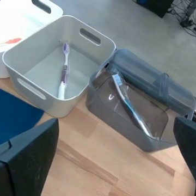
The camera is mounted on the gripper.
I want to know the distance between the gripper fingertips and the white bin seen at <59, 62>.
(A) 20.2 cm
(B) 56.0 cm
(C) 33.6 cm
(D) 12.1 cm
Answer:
(C) 33.6 cm
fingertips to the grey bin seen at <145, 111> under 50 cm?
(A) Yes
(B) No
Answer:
(A) Yes
